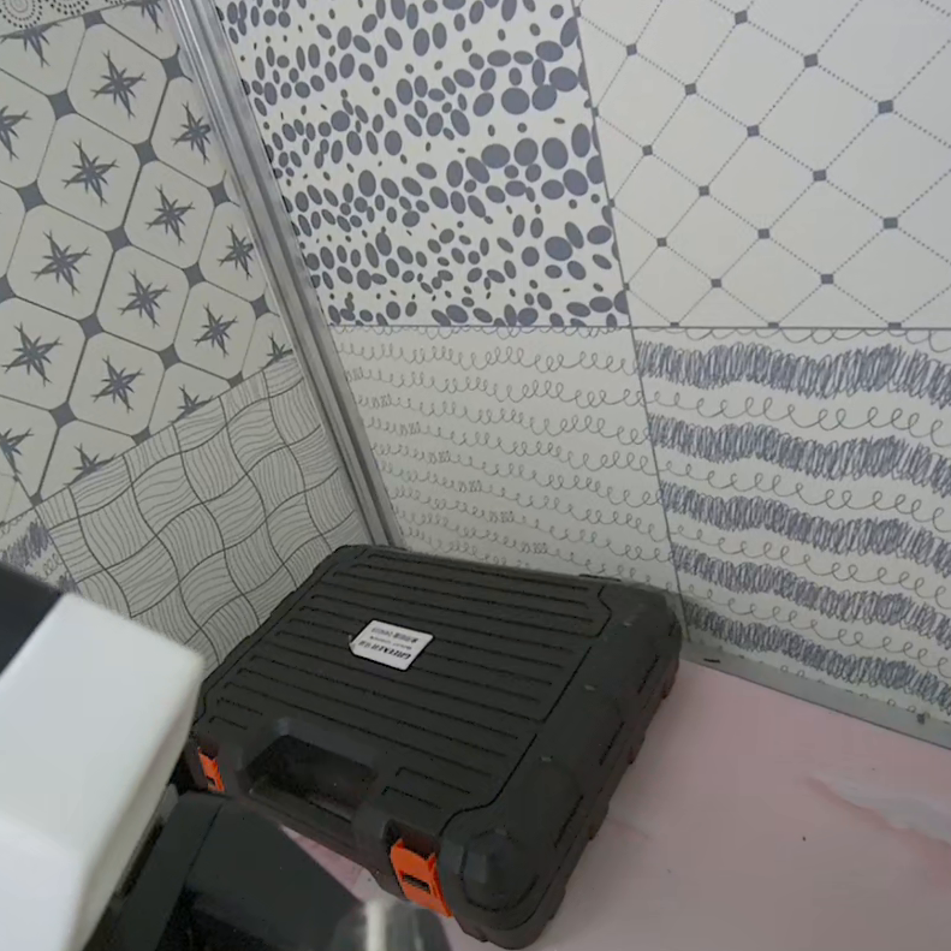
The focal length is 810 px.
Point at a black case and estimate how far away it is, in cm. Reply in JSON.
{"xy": [467, 721], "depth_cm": 58.7}
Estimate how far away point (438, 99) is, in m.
0.619
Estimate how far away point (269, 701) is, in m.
0.680
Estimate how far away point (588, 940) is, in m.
0.505
